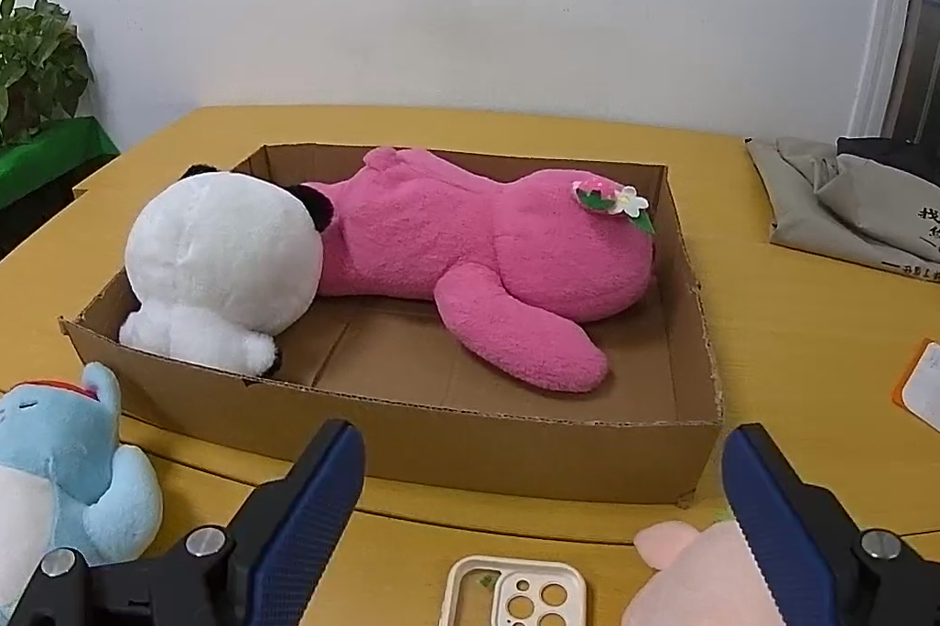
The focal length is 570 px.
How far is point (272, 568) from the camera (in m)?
0.069
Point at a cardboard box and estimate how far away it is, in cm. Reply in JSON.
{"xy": [444, 417], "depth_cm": 28.3}
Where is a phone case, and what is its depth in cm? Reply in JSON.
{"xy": [515, 620], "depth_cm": 25.5}
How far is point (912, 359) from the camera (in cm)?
44.7
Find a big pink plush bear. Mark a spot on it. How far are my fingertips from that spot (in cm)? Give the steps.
Where the fingertips would meet: at (547, 429), depth ~ 12.9 cm
Big pink plush bear: at (520, 261), depth ~ 42.2 cm
Forward = object depth - fingertip depth = 42.2 - 12.9 = 29.3 cm
Right of the fingertips ~ -1.8 cm
Down from the fingertips ~ -4.6 cm
Total distance = sqrt(forward**2 + right**2 + down**2) = sqrt(29.3**2 + (-1.8)**2 + (-4.6)**2) = 29.7 cm
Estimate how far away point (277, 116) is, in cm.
90.2
